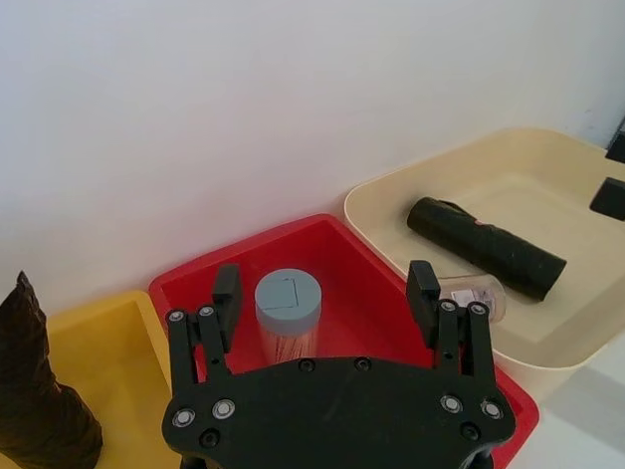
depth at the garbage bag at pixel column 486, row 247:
0.412 meters
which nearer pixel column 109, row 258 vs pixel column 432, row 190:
pixel column 109, row 258
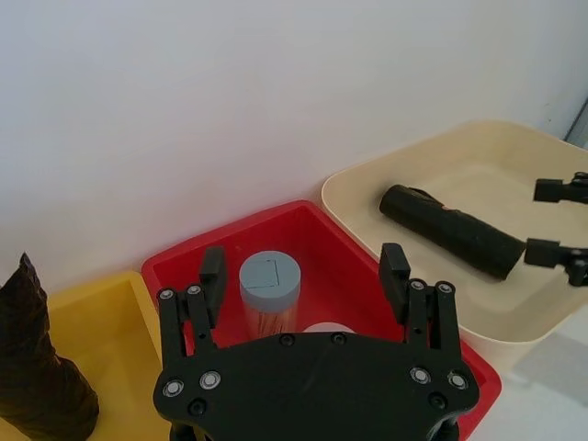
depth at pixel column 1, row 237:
0.259 meters
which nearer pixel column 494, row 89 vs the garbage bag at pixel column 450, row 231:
the garbage bag at pixel column 450, row 231
